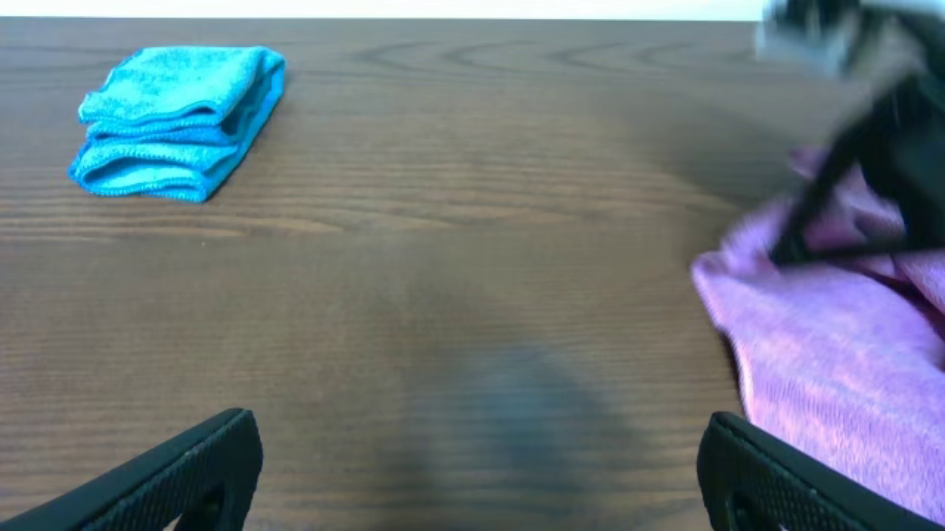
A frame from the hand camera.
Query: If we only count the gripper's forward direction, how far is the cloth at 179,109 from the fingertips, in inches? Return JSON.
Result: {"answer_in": 9.8}
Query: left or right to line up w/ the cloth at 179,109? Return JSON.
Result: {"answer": "left"}
